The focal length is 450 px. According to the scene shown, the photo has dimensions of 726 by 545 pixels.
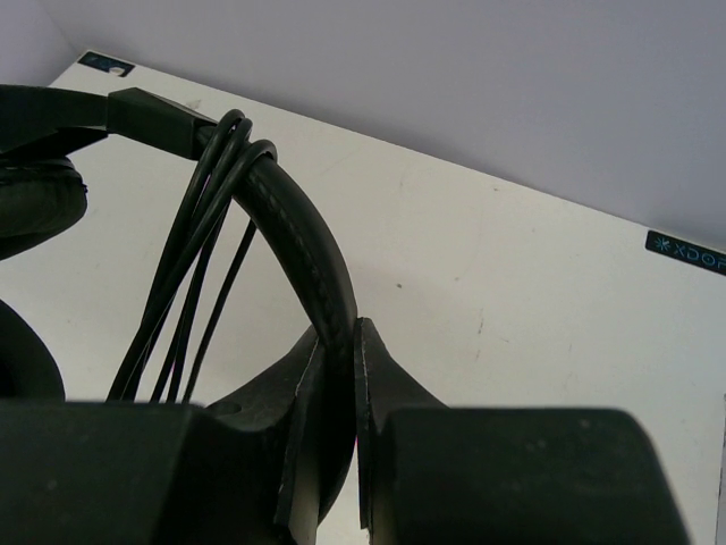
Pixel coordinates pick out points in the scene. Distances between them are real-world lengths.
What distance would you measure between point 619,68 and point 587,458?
54.0 centimetres

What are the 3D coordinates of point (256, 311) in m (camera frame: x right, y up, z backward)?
(-0.134, -0.041, -0.560)

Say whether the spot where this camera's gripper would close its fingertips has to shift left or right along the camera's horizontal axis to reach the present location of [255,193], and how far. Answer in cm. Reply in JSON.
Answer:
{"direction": "left", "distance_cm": 2.0}

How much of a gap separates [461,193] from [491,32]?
0.689 ft

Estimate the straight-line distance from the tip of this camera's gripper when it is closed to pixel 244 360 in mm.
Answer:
414

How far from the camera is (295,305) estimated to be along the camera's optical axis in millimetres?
561

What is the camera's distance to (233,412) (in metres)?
0.076

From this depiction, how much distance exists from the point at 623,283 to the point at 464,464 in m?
0.614

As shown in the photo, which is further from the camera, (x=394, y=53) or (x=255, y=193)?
(x=394, y=53)

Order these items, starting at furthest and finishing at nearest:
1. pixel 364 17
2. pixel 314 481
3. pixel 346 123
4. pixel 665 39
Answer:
1. pixel 346 123
2. pixel 364 17
3. pixel 665 39
4. pixel 314 481

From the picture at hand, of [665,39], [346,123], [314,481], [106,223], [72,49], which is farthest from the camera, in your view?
[72,49]

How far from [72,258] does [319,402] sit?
0.640 m

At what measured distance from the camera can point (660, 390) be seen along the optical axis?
0.496 m

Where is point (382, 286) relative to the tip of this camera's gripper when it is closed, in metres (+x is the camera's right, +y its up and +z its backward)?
(0.031, 0.007, -0.419)

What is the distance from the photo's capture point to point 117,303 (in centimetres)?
57.3

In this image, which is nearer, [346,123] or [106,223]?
[106,223]

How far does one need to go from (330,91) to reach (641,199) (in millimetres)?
455

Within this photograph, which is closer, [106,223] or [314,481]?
[314,481]

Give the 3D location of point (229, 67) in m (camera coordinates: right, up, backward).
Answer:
(-0.215, 0.340, -0.709)

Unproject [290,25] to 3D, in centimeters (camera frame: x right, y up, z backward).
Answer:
(-9.7, 34.0, -59.2)

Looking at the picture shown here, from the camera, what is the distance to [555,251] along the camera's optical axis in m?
0.582

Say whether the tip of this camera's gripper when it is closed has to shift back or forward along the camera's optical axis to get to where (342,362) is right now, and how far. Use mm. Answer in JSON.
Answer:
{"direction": "back", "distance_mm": 36}

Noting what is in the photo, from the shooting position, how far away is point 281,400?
0.084 m

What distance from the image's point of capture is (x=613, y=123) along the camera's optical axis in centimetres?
50.3

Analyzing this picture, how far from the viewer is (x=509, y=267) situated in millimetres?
574

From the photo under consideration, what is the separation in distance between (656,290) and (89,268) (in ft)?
2.434

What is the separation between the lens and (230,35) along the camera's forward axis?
0.651 m
